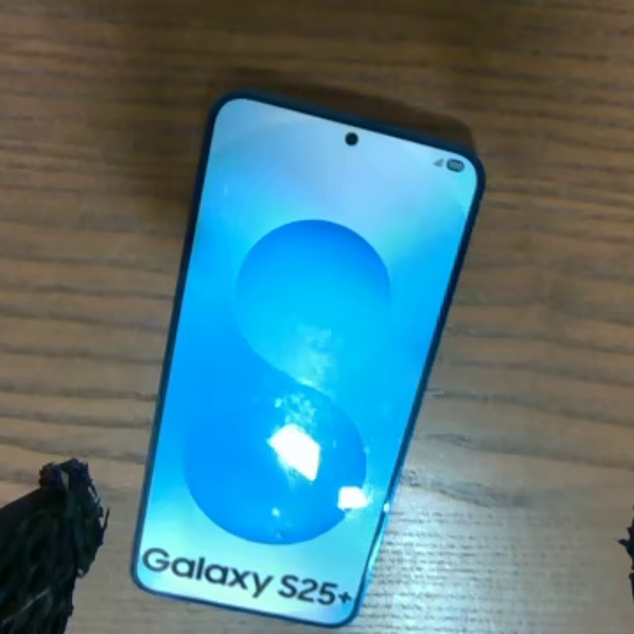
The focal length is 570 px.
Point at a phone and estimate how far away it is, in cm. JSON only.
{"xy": [333, 210], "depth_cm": 15.3}
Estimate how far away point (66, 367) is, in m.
0.17
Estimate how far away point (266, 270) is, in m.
0.16
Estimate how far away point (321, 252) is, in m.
0.16
